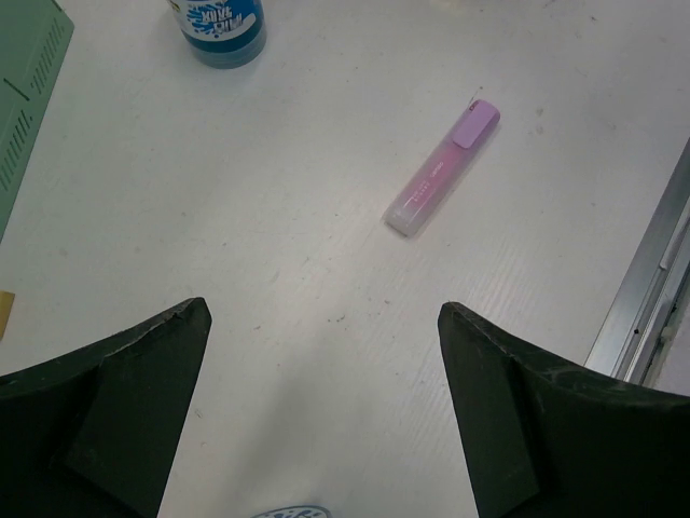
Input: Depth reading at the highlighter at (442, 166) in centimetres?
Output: 30.0 cm
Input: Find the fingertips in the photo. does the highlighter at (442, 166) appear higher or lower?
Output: higher
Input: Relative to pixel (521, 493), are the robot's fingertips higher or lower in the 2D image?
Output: higher
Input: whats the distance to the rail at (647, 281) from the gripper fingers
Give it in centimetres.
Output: 26.5 cm
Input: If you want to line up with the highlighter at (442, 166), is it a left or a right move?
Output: right
